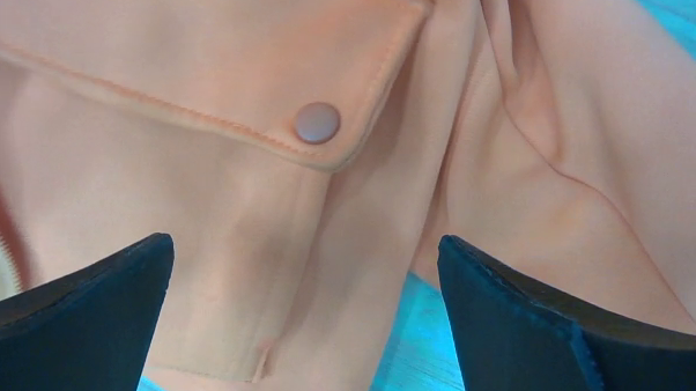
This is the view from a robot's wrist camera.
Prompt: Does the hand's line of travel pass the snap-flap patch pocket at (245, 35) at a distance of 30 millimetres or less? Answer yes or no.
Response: no

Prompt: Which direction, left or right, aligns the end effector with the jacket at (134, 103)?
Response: left

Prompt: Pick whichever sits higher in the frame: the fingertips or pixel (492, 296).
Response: the fingertips

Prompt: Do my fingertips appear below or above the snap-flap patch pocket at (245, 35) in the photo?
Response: below

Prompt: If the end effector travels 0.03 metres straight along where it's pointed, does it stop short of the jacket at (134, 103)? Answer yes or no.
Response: yes

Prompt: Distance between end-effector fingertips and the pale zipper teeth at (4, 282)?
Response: 16.1 centimetres

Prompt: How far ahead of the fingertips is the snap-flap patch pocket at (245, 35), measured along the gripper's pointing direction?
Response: 7.3 centimetres

